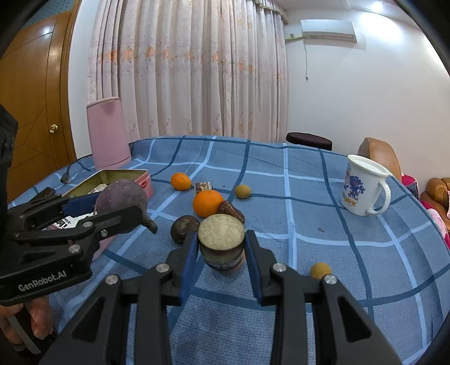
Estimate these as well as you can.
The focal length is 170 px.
the orange at 180,180 measured width: 40 mm
the orange at 180,180 compared to the brownish round fruit at 182,226, nearer: The brownish round fruit
measured distance the white mug at 366,176 to the brownish round fruit at 182,226: 308 mm
the white mug depth (from camera): 216 mm
